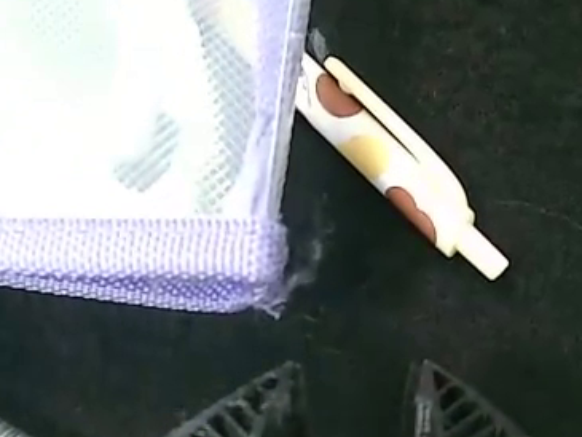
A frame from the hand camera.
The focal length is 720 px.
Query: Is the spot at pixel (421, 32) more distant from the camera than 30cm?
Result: nope
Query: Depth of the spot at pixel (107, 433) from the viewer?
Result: 16cm
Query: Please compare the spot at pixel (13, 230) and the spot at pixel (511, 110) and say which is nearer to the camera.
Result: the spot at pixel (13, 230)
